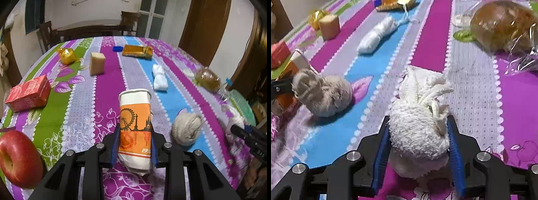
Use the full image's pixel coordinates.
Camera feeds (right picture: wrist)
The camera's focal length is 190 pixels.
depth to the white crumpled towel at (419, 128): 9.8 centimetres
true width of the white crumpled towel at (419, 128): 3.4 centimetres
